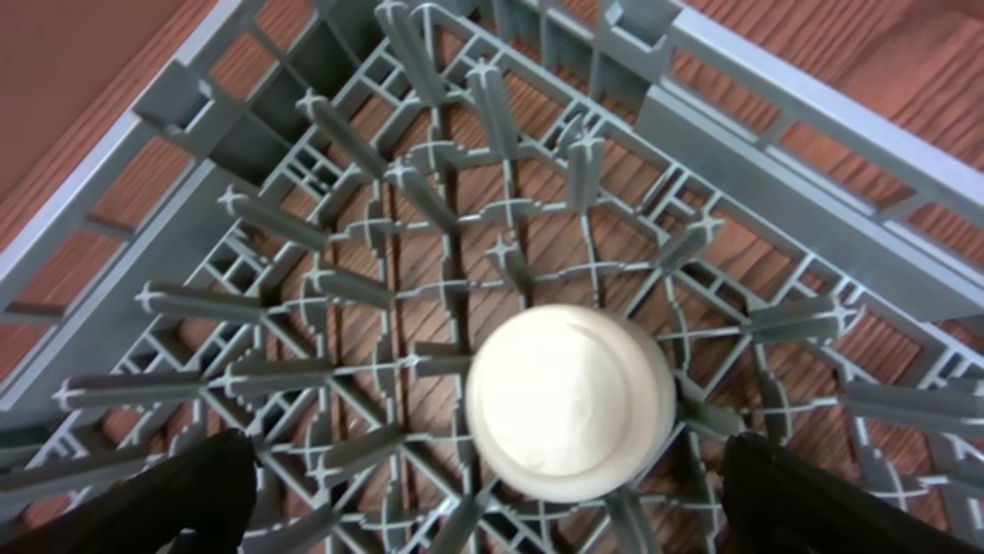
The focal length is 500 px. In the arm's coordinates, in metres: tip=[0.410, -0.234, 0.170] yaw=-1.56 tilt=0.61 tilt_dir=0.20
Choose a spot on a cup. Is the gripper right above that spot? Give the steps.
Cup: at (569, 403)
Going straight down, the gripper lands at: (508, 427)
Error right in the picture ≈ 0.017 m
Error up in the picture ≈ 0.007 m
Picture right, in the arm's axes = (cos(yaw), sin(yaw)) = (cos(-1.56), sin(-1.56)) = (0.011, -1.000)
Picture up, in the arm's axes = (-sin(yaw), cos(yaw)) = (1.000, 0.011)
Move = error right * picture right + error up * picture up = 0.017 * (0.011, -1.000) + 0.007 * (1.000, 0.011) = (0.007, -0.017) m
Goal = tip + move = (0.410, -0.234) + (0.007, -0.017) = (0.417, -0.251) m
Length of the move = sqrt(0.007^2 + (-0.017)^2) = 0.018 m
Lined up (within 0.02 m)? 0.018 < 0.02, so yes
